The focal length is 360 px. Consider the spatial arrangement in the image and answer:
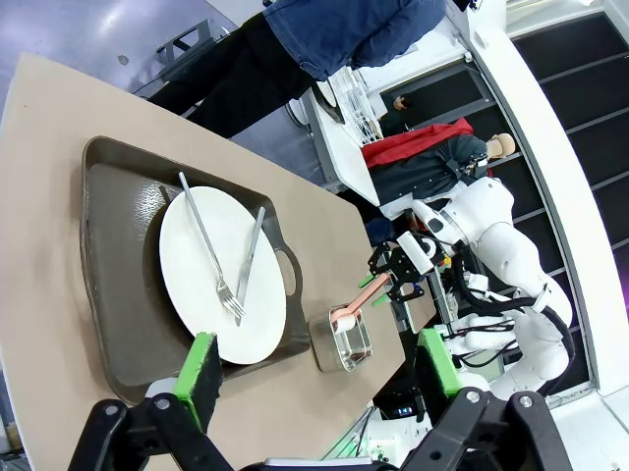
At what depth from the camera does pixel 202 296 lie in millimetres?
431

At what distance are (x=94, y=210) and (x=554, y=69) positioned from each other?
5478 millimetres

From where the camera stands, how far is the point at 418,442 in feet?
3.12

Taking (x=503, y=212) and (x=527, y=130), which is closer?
(x=503, y=212)

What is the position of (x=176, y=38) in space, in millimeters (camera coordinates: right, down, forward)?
(-737, -1089, 1608)

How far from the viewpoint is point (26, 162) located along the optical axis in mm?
267

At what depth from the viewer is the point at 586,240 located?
354.6 centimetres

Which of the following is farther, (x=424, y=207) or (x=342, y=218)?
(x=342, y=218)

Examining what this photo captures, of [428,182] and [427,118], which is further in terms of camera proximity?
[427,118]

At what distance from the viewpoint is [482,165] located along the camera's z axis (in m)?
1.89

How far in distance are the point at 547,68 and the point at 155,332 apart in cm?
545.7

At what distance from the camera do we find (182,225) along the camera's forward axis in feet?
1.43

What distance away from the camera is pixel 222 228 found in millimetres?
510

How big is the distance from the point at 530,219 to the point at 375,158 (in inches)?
128.26

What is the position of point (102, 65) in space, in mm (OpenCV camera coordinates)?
(-985, -823, 1321)

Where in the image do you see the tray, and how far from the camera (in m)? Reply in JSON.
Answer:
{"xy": [108, 274], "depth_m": 0.326}

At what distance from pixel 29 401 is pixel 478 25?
534.1 centimetres

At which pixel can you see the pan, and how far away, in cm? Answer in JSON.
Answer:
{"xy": [328, 348], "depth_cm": 62.8}

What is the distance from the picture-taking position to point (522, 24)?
3753 mm
